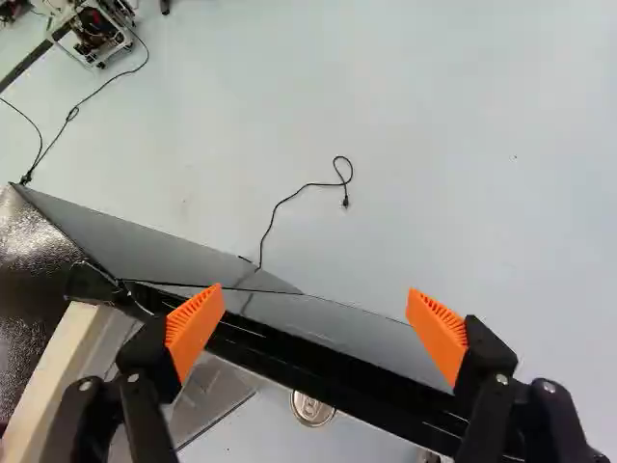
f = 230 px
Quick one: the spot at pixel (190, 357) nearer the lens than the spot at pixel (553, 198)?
yes
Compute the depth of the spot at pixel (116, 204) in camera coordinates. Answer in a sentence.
In this image, the depth of the spot at pixel (116, 204) is roughly 151.0 cm.
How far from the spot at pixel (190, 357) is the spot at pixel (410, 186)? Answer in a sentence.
distance from the spot at pixel (410, 186) to the spot at pixel (190, 357) is roughly 108.8 cm
